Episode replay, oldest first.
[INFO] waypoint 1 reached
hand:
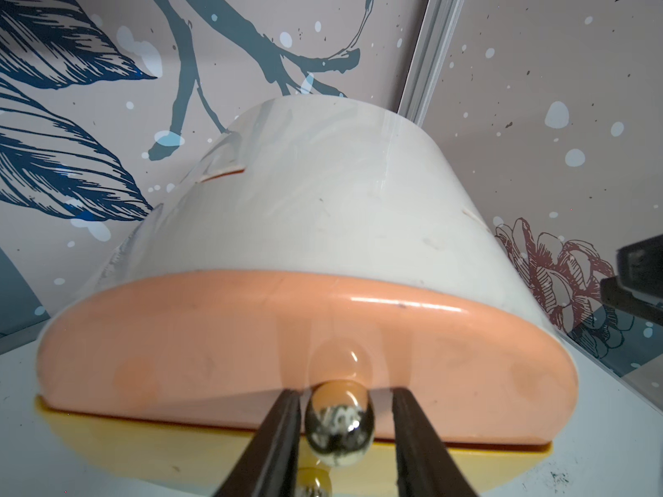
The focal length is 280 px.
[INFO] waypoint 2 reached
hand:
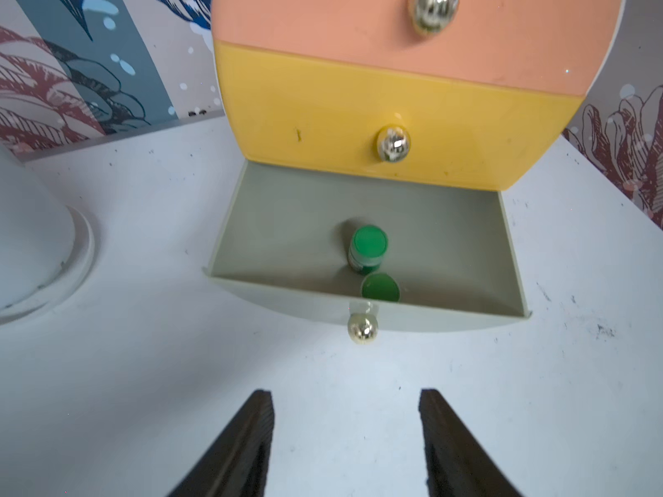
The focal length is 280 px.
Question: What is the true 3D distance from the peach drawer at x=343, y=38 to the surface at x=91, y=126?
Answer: 384 millimeters

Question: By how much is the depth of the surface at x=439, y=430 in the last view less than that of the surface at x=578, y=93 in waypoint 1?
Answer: 272 millimeters

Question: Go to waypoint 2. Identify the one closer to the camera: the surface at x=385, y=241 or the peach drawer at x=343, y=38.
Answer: The peach drawer at x=343, y=38

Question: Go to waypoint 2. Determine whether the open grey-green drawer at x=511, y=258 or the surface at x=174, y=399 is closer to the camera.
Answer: The open grey-green drawer at x=511, y=258

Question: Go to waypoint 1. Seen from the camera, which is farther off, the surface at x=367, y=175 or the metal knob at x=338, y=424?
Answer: The surface at x=367, y=175

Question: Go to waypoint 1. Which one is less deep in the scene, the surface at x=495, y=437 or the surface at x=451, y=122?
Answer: The surface at x=495, y=437

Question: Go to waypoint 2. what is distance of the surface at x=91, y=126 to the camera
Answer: 367 millimeters

